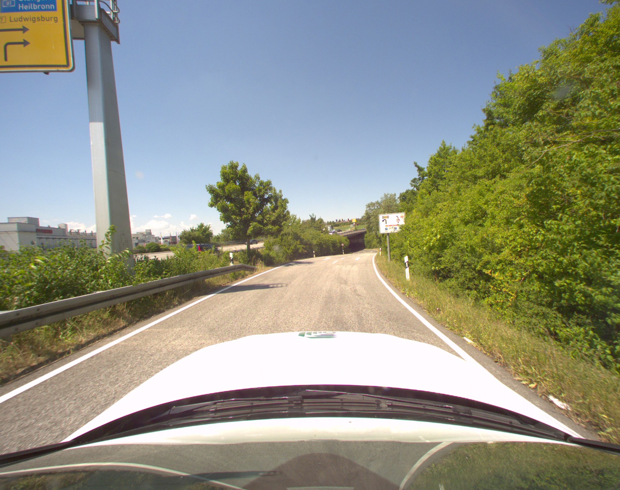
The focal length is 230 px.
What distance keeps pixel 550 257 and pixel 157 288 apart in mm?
7690

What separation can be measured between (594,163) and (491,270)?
306 cm

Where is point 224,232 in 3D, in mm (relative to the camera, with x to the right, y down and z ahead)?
(-27581, -3249, 70738)

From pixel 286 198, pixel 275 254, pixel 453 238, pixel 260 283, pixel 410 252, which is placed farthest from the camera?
pixel 286 198

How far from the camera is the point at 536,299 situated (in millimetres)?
3937

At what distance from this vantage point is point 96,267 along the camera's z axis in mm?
5034

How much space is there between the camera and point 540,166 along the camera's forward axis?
3.58m

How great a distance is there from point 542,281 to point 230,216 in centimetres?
1536

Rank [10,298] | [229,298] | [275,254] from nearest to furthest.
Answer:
[10,298]
[229,298]
[275,254]

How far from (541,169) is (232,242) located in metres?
73.7

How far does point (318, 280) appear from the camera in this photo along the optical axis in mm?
9547

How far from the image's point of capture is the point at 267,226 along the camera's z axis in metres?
15.6

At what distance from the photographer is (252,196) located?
50.4 ft

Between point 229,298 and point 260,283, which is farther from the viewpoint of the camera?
point 260,283

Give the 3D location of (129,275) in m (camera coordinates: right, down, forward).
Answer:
(-4.23, 0.71, 5.32)

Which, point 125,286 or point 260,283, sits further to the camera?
point 260,283

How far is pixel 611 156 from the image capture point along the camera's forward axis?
3.15m

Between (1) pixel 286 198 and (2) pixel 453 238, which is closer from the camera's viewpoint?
(2) pixel 453 238

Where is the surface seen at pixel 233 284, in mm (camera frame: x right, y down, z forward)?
(-3082, 1521, 8795)

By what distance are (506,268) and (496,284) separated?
0.45 metres

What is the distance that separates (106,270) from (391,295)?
23.6 ft

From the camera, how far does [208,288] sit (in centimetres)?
804

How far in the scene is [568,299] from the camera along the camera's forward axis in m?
3.47
